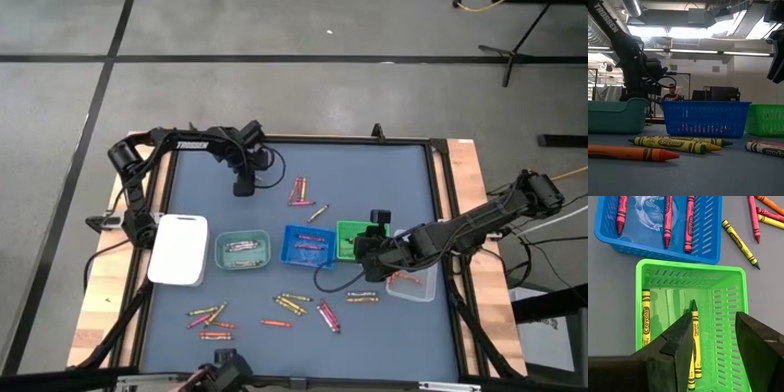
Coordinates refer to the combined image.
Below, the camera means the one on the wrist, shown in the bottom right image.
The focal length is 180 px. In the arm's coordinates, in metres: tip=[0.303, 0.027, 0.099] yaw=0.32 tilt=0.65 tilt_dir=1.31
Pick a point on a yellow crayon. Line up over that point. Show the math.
Yellow crayon: pixel (646, 313)
Where the gripper would land: (670, 323)
Gap right in the picture ≈ -0.030 m
Gap up in the picture ≈ 0.009 m
Picture right, in the arm's axes = (cos(yaw), sin(yaw)) = (cos(0.32), sin(0.32)) = (0.949, 0.315)
Picture up, in the arm's axes = (-sin(yaw), cos(yaw)) = (-0.315, 0.949)
Move = gap right * picture right + gap up * picture up = -0.030 * (0.949, 0.315) + 0.009 * (-0.315, 0.949) = (-0.031, -0.001) m
New position = tip + move = (0.303, 0.027) + (-0.031, -0.001) = (0.272, 0.026) m
Distance to move = sqrt((-0.031)^2 + (-0.001)^2) = 0.031 m
Already lined up (within 0.02 m)? 0.031 >= 0.02, so no
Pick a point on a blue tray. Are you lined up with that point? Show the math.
Blue tray: pixel (709, 228)
Where the gripper would land: (670, 323)
Gap right in the picture ≈ 0.030 m
Gap up in the picture ≈ 0.103 m
Picture right, in the arm's axes = (cos(yaw), sin(yaw)) = (cos(0.32), sin(0.32)) = (0.949, 0.315)
Picture up, in the arm's axes = (-sin(yaw), cos(yaw)) = (-0.315, 0.949)
Move = gap right * picture right + gap up * picture up = 0.030 * (0.949, 0.315) + 0.103 * (-0.315, 0.949) = (-0.004, 0.107) m
New position = tip + move = (0.303, 0.027) + (-0.004, 0.107) = (0.299, 0.134) m
Distance to move = sqrt((-0.004)^2 + 0.107^2) = 0.107 m
Lined up (within 0.02 m)? 0.107 >= 0.02, so no
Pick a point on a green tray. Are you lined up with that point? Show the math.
Green tray: pixel (728, 299)
Where the gripper would land: (670, 323)
Gap right in the picture ≈ 0.063 m
Gap up in the picture ≈ 0.029 m
Picture right, in the arm's axes = (cos(yaw), sin(yaw)) = (cos(0.32), sin(0.32)) = (0.949, 0.315)
Picture up, in the arm's axes = (-sin(yaw), cos(yaw)) = (-0.315, 0.949)
Move = gap right * picture right + gap up * picture up = 0.063 * (0.949, 0.315) + 0.029 * (-0.315, 0.949) = (0.051, 0.047) m
New position = tip + move = (0.303, 0.027) + (0.051, 0.047) = (0.354, 0.074) m
Distance to move = sqrt(0.051^2 + 0.047^2) = 0.069 m
Lined up (within 0.02 m)? 0.069 >= 0.02, so no
